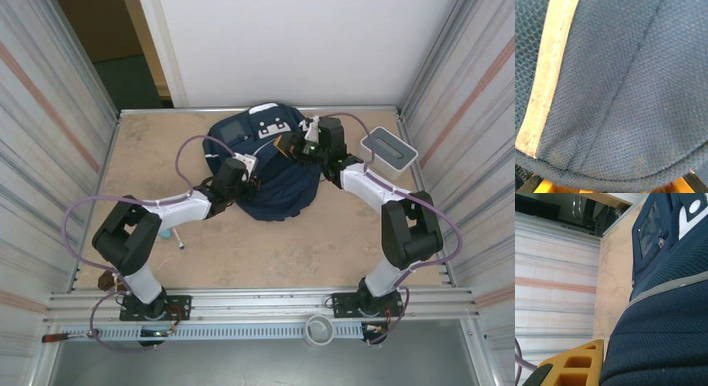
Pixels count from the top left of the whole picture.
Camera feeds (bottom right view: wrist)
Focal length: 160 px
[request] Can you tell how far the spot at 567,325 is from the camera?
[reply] 72.1 cm
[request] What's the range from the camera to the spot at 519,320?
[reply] 64.2 cm
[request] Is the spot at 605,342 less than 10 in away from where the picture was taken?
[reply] no
